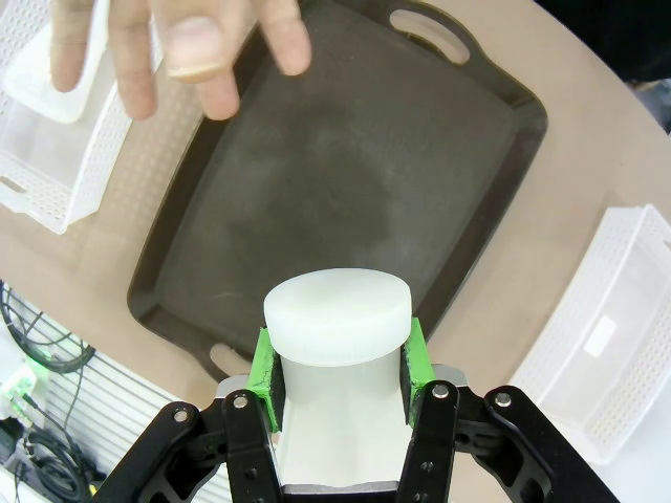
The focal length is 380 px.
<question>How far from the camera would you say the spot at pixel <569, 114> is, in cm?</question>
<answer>It's about 34.1 cm away.</answer>
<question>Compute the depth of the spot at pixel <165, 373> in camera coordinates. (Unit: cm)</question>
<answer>It's about 39.3 cm away.</answer>
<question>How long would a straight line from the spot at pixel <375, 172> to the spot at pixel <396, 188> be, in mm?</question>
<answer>Roughly 25 mm in a straight line.</answer>
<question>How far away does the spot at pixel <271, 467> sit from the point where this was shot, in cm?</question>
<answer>Roughly 8.0 cm from the viewpoint.</answer>
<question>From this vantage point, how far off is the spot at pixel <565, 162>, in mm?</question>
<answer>Close to 354 mm.</answer>
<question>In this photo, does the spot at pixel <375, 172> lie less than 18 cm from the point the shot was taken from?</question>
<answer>No</answer>
